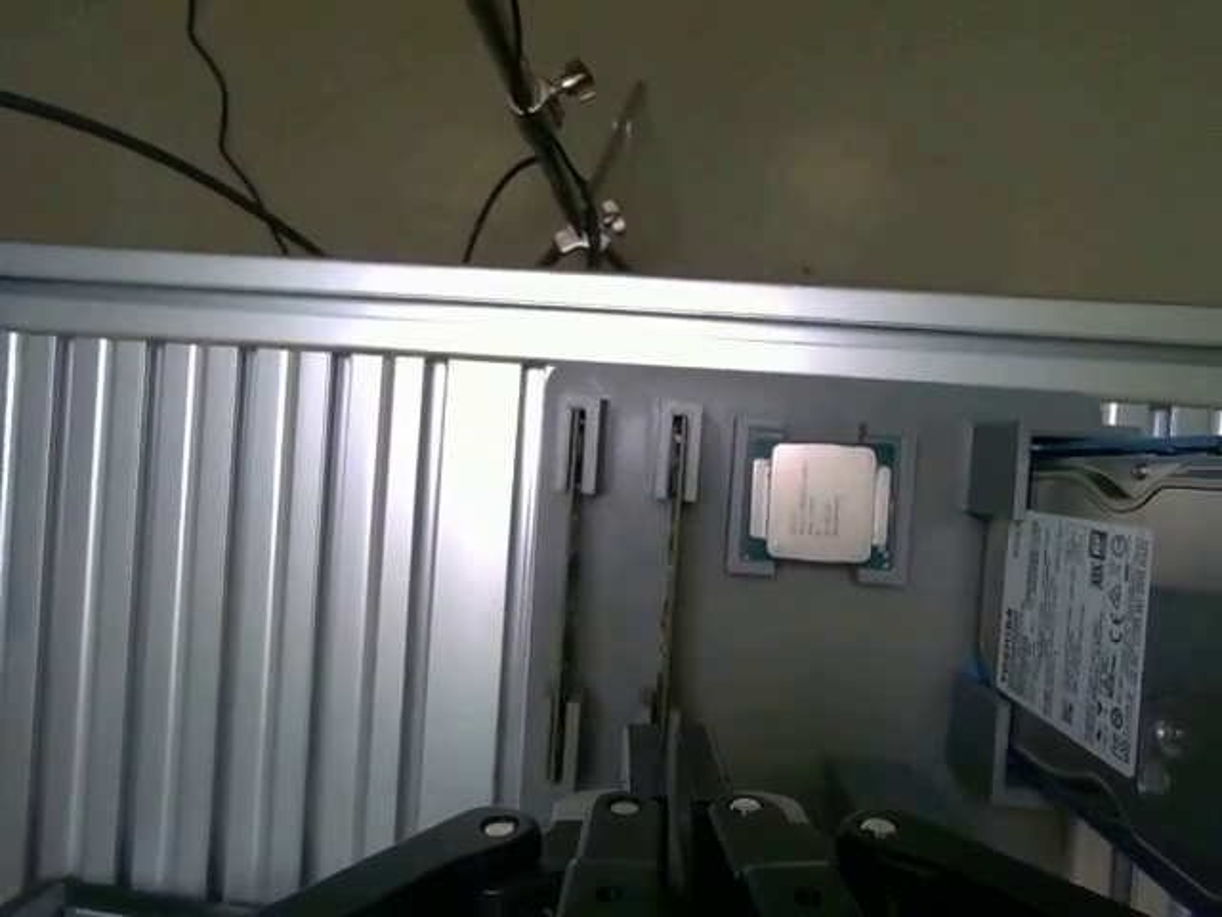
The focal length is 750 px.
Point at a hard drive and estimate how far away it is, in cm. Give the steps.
Pixel: (1100, 631)
Edges: (1100, 455), (1100, 831)
Size in pixels = 831 - 455 = 376 px
Real size ≈ 10.1 cm
Depth = focal length * real size / size in pixels = 750 * 10.1 / 376 = 20.1 cm
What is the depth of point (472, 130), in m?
1.15
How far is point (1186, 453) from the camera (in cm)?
17.9
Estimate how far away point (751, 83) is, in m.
1.14
